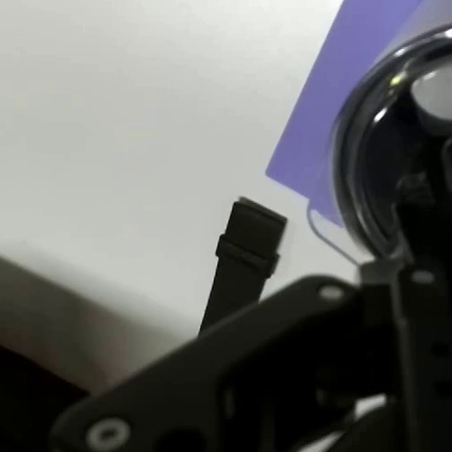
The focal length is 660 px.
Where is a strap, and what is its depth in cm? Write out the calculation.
Position in the image: (251, 239)
Edges: (218, 263), (270, 276)
Apparent size = √((270 - 218)² + (276 - 263)²) = 54 px
Actual size ≈ 2.8 cm
Distance from the camera = focal length · actual size / apparent size = 660 · 2.8 / 54 = 34.2 cm
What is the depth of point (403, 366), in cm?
9.5
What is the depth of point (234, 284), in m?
0.343
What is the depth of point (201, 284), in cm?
35.4
